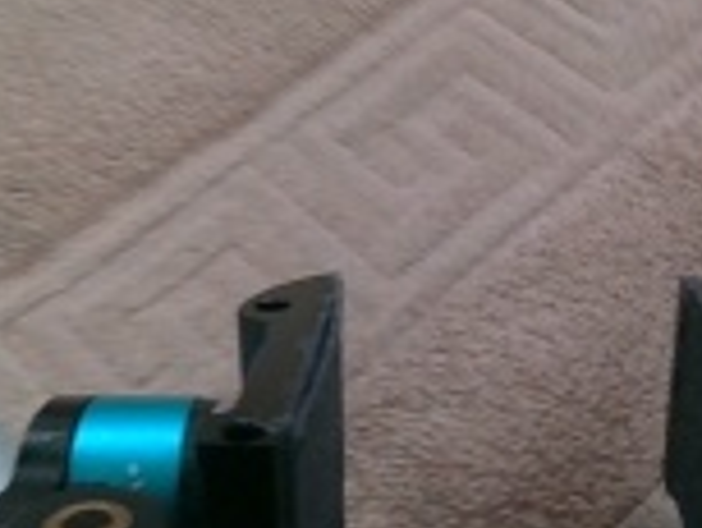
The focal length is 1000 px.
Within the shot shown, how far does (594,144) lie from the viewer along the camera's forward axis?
15.6cm

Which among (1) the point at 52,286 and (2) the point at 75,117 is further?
(2) the point at 75,117

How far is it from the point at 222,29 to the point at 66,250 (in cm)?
5.3

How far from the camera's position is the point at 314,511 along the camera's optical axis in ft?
0.265

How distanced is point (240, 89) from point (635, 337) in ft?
0.256

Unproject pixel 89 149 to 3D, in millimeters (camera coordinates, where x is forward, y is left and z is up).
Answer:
(161, 41, 18)

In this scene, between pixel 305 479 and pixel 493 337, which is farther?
pixel 493 337

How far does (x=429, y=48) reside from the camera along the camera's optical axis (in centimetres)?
17.0

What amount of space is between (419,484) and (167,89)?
0.081 metres

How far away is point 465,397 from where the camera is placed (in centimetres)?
13.4

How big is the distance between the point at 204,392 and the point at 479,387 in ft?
0.121

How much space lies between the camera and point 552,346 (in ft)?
0.418

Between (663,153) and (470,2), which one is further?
(470,2)

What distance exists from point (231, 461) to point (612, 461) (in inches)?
2.48

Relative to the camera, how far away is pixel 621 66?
16.6cm

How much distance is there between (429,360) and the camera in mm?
130

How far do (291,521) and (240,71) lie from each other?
110 mm

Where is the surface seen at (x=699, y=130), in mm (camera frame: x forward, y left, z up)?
(157, -56, 21)

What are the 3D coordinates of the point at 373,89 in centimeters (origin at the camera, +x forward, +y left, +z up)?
(16.6, -0.4, 2.9)

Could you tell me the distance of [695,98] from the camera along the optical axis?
16.1cm

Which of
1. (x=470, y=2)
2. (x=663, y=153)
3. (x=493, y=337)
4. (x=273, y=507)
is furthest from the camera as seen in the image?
(x=470, y=2)

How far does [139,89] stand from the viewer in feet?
0.553

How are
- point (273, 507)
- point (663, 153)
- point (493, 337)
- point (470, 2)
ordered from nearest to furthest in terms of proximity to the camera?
point (273, 507) < point (493, 337) < point (663, 153) < point (470, 2)
